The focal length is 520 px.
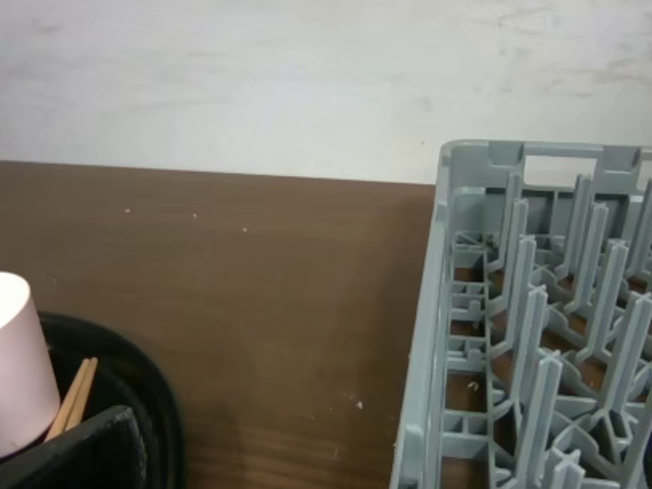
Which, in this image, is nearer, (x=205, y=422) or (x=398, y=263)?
(x=205, y=422)

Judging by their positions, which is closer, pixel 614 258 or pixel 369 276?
pixel 614 258

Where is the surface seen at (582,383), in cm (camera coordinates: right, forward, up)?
(15.4, 29.6, -8.4)

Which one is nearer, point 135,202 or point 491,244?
point 491,244

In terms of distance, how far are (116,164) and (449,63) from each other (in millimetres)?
451

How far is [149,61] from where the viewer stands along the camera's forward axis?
0.636 meters

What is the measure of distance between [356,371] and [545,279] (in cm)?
17.6

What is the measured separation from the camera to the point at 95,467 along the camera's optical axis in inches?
3.39

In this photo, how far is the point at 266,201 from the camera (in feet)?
1.959

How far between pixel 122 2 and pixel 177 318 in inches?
15.63

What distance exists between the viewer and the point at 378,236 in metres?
0.510

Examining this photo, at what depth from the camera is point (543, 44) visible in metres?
0.508

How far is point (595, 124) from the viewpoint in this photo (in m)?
0.531

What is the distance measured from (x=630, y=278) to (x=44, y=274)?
1.671 feet

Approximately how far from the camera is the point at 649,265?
0.410 meters

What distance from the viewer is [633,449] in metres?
0.232

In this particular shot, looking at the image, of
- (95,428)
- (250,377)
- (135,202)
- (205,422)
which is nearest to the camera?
(95,428)

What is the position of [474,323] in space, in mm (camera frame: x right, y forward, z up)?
(111, 375, -58)

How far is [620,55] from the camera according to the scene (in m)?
0.493

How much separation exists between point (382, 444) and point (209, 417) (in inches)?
4.24

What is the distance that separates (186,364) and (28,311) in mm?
110

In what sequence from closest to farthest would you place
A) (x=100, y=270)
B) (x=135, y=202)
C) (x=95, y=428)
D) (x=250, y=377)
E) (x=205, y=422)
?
(x=95, y=428), (x=205, y=422), (x=250, y=377), (x=100, y=270), (x=135, y=202)

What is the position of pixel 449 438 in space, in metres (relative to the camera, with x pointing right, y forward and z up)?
(0.066, 0.272, -0.104)
